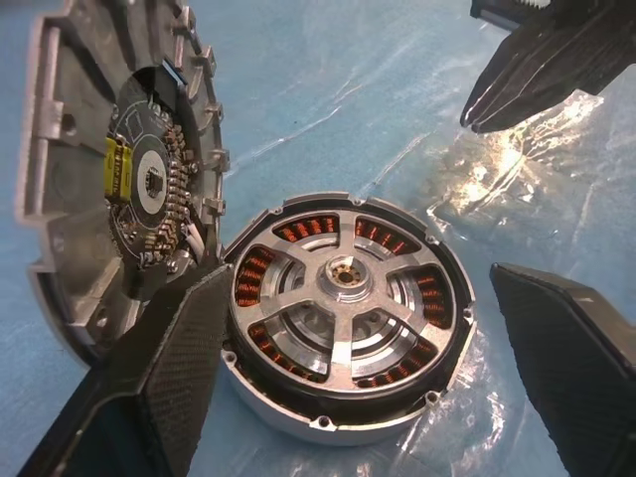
> Compute the norm of the vector from the spoked rotor seen at (343,288) to the spot at pixel (173,359). Answer in centimetres.
8.8
> What's the distance from my viewpoint to the spot at pixel (173,359) in centimetres?
6.5
> Does the lid seen at (119,188) fall at a range of less than 5.3 centimeters from the camera? (Y/N)
N
> Between the spoked rotor seen at (343,288) and the spot at pixel (101,224), which is nearer the lens?
spot at pixel (101,224)
> Measured from the camera, is the spot at pixel (350,240) farther than the spot at pixel (61,134)? (Y/N)
Y
> Give me the range from the camera to the spot at pixel (350,28). Answer in centimetres.
35.8
